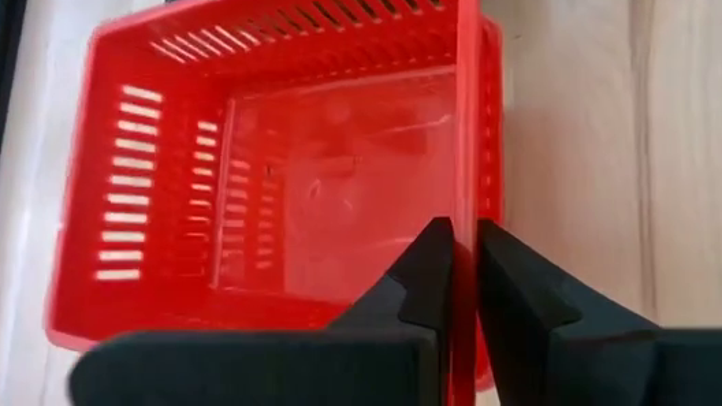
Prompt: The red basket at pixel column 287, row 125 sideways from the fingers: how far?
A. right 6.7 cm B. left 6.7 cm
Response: B

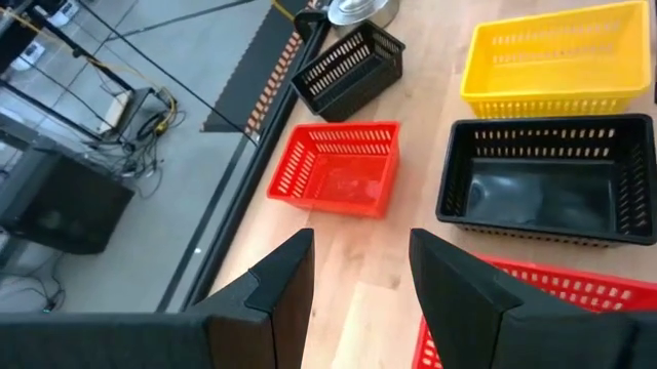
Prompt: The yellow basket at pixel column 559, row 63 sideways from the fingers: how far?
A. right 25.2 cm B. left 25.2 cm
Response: A

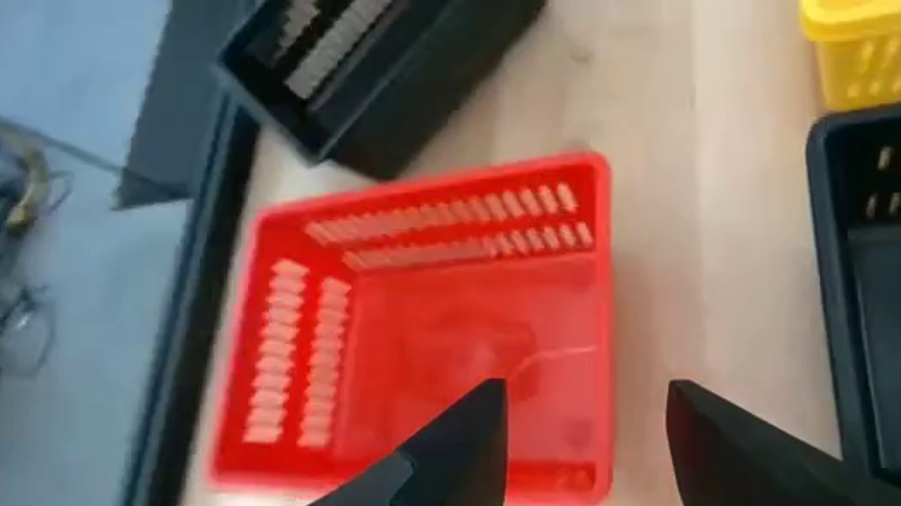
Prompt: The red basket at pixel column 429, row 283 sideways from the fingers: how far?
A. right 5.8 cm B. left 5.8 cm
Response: B

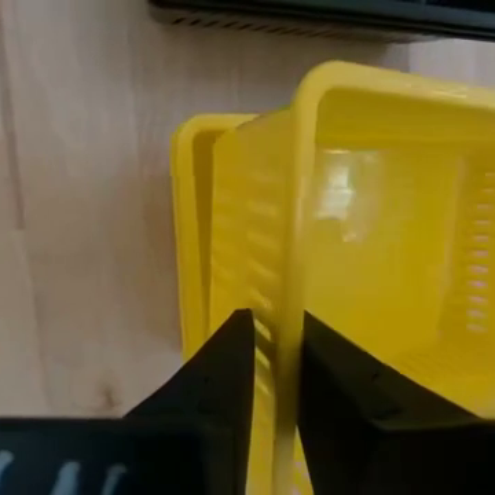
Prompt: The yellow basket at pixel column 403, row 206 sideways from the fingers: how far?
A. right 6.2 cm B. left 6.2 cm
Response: A

